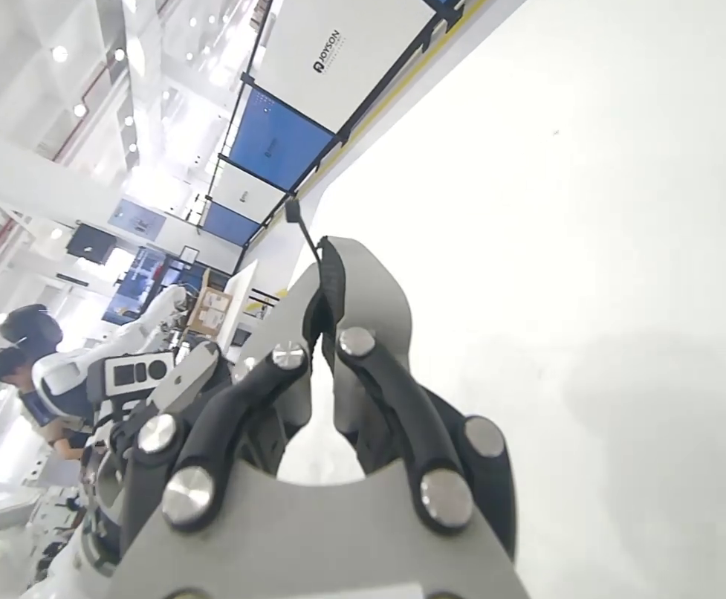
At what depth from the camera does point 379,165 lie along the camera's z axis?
21.11 inches

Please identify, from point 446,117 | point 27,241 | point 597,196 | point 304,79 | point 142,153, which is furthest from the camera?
point 142,153

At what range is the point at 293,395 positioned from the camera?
0.281ft

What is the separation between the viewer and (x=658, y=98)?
0.629 ft

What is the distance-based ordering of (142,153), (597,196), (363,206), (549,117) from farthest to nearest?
(142,153)
(363,206)
(549,117)
(597,196)

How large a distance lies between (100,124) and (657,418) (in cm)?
556.3

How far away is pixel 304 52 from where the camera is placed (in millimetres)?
1880

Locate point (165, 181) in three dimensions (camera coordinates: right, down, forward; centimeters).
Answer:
(-300.1, -179.5, 468.4)

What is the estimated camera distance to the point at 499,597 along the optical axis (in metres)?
0.05

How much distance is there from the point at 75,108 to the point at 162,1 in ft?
6.01

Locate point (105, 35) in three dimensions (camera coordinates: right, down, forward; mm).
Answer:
(-3103, -3185, 3495)

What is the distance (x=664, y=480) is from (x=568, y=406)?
1.77 inches

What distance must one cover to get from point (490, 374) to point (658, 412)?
90 mm

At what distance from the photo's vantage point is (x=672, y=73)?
188 mm

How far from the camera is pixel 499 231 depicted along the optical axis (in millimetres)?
268

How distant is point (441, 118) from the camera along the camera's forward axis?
0.42 meters

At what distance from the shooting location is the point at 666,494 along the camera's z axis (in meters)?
0.15

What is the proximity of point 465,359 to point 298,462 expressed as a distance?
275 millimetres

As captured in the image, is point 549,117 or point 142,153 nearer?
point 549,117

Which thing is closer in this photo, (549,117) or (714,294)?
(714,294)

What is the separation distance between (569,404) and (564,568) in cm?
7.0

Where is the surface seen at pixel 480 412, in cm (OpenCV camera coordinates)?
(7.7, 7.3, 23.4)

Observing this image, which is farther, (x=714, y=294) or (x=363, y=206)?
(x=363, y=206)
